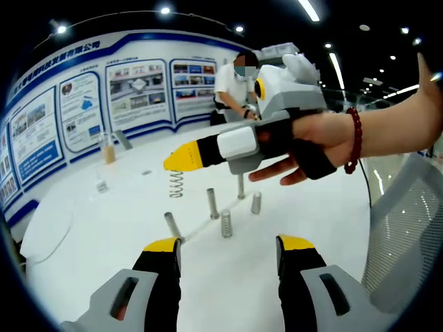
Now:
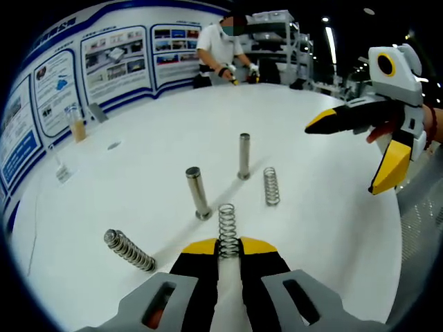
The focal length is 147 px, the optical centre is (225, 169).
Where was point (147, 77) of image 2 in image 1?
[167, 110]
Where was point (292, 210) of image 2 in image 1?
[268, 216]
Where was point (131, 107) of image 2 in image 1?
[151, 137]
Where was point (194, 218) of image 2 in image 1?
[208, 219]
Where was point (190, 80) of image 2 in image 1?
[206, 115]
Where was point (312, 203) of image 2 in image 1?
[284, 213]
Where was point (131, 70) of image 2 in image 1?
[152, 102]
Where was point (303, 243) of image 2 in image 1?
[272, 234]
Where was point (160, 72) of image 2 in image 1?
[179, 107]
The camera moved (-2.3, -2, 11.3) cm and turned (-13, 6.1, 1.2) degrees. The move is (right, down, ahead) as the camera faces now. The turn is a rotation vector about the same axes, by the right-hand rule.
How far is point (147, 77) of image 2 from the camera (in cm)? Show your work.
In image 1: (167, 110)
Lens distortion: too large to triangulate
Depth by eye ≈ 156.8 cm
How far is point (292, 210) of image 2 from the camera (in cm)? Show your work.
In image 1: (268, 216)
Lens distortion: too large to triangulate
Depth by eye ≈ 14.3 cm
